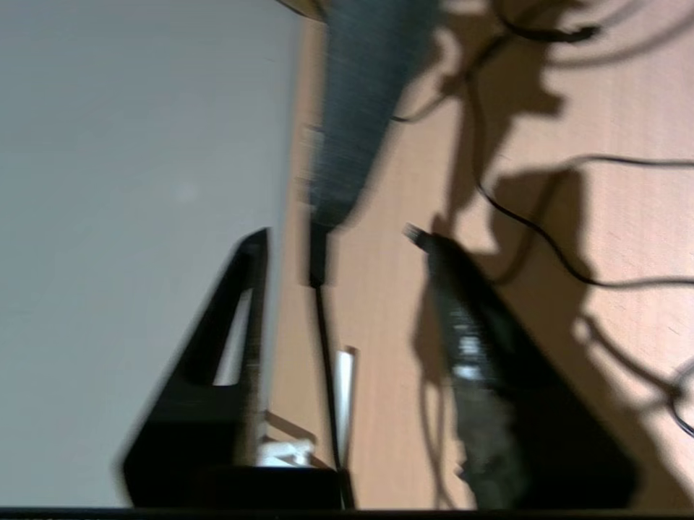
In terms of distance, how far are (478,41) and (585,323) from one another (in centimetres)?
29.6

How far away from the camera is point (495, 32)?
47.6cm

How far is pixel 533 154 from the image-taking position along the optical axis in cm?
43.8

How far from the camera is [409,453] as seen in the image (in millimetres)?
480

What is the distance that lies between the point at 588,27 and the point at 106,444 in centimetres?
57.9

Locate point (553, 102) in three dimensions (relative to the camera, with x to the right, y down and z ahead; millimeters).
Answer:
(182, -140, 432)

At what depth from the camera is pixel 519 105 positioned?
45.2 cm

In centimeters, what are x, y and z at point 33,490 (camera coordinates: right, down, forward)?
(-27.7, 20.4, 38.6)

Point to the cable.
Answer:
[324, 347]

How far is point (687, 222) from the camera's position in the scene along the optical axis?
0.354m

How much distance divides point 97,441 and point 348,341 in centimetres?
28.4

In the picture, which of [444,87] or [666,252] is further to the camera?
[444,87]

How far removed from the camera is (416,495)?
18.35 inches

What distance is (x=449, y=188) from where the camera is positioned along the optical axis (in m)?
0.493

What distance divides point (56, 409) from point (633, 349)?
0.490m

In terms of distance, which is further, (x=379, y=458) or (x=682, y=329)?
(x=379, y=458)

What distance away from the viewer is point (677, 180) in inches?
14.25
